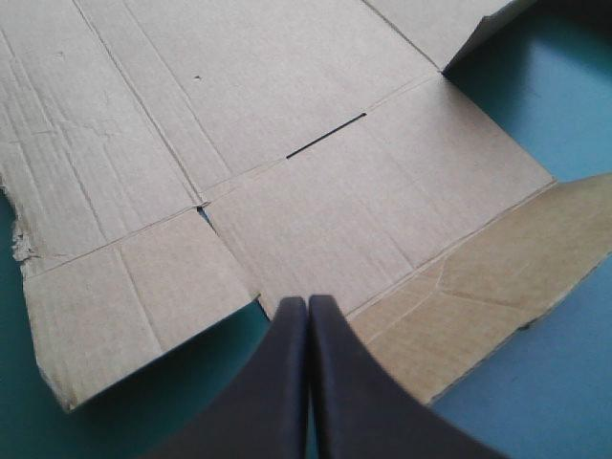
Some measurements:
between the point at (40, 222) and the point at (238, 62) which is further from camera The point at (238, 62) is further.
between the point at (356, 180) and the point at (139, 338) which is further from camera The point at (356, 180) is further.
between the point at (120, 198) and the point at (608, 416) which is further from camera The point at (120, 198) is further.
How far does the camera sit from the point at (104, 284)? About 0.239 m.
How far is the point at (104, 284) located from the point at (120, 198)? Just about 0.052 m.
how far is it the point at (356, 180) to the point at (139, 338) It comes to 0.138 m.
